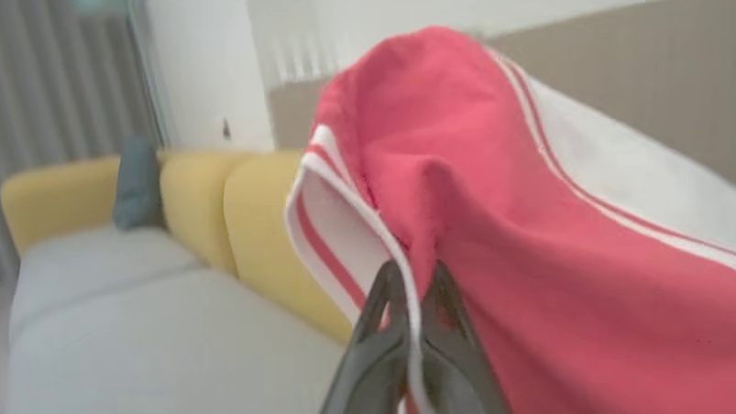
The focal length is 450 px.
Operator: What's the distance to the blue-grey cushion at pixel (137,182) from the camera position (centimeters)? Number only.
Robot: 217
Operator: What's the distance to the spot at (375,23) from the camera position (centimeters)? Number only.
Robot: 158
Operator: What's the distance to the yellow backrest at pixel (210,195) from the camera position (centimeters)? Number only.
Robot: 158
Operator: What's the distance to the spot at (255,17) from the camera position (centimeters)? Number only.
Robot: 174
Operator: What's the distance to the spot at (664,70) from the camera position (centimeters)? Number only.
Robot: 63
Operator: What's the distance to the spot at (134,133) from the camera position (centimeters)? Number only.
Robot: 335
